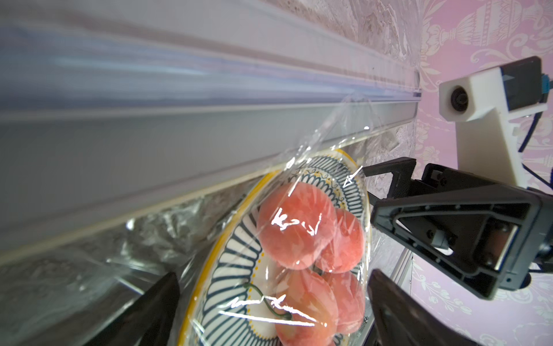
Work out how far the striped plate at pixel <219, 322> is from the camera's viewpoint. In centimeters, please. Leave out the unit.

12

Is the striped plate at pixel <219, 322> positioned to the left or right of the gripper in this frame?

left

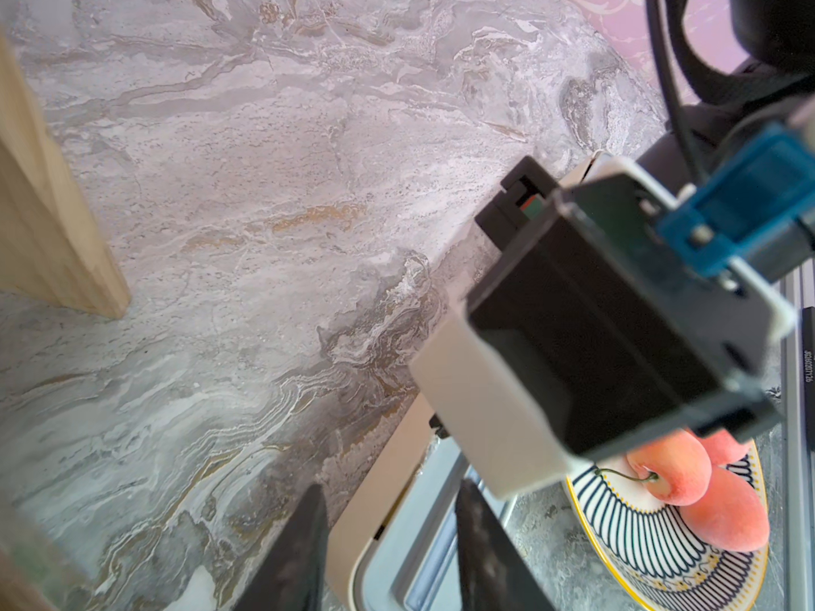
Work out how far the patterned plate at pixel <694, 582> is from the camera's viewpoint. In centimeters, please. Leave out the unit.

26

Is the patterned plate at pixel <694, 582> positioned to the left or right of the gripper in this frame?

right

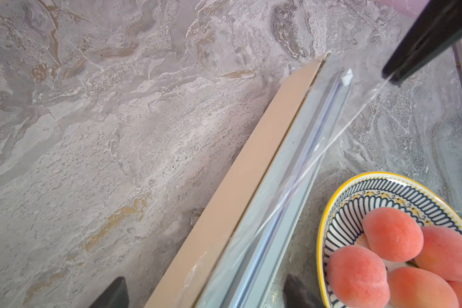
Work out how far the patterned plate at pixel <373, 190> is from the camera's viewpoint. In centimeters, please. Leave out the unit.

25

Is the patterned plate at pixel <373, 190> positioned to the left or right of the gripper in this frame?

right

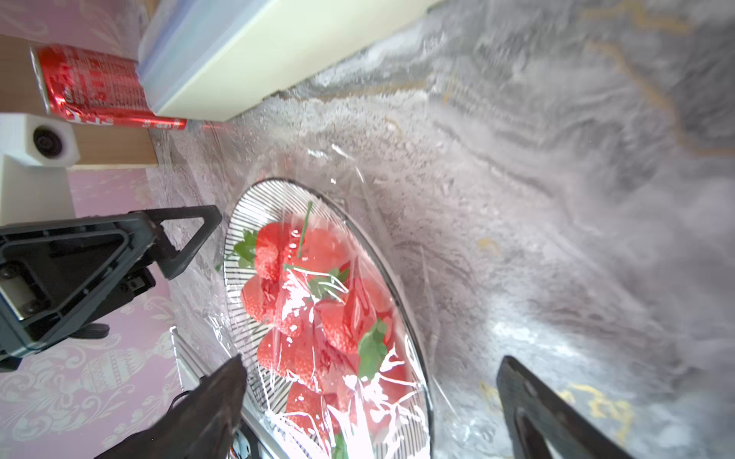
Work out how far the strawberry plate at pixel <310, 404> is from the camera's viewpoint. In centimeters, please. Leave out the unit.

15

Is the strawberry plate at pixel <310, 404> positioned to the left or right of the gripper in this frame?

left

